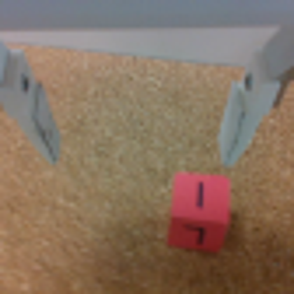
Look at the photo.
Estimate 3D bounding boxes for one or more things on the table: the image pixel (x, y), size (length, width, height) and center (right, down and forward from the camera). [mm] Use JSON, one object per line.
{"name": "red cube", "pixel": [201, 204], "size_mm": [66, 35, 35], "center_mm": [35, 32, 247]}

